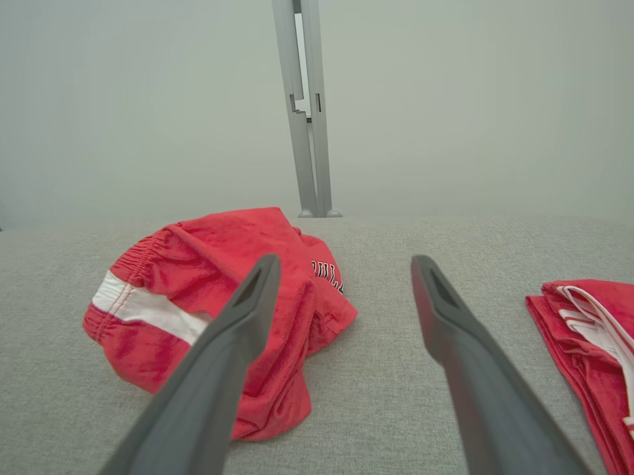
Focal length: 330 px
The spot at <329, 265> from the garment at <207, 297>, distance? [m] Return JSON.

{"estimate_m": 0.112}

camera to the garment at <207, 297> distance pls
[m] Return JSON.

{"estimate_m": 0.218}

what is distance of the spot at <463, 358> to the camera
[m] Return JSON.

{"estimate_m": 0.071}

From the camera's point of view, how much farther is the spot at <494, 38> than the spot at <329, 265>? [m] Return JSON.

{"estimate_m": 0.270}

